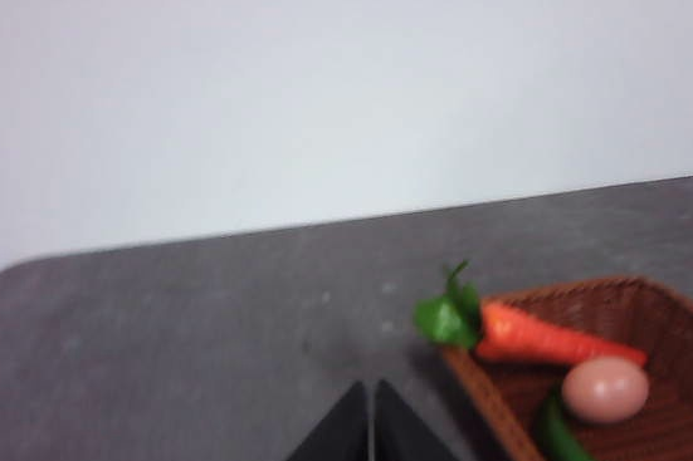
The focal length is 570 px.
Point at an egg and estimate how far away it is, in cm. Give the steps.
Location: (604, 390)
Edge pixels: (562, 390), (648, 390)
Size in pixels = 648 − 562 = 86 px
Actual size ≈ 5.5 cm
Depth = focal length × actual size ÷ size in pixels = 570 × 5.5 ÷ 86 = 36.5 cm
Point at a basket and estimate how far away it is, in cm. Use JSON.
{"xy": [687, 454], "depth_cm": 36.9}
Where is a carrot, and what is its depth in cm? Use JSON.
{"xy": [515, 333], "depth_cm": 41.0}
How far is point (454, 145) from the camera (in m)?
0.764
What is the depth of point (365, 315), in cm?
56.5
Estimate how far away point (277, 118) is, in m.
0.704
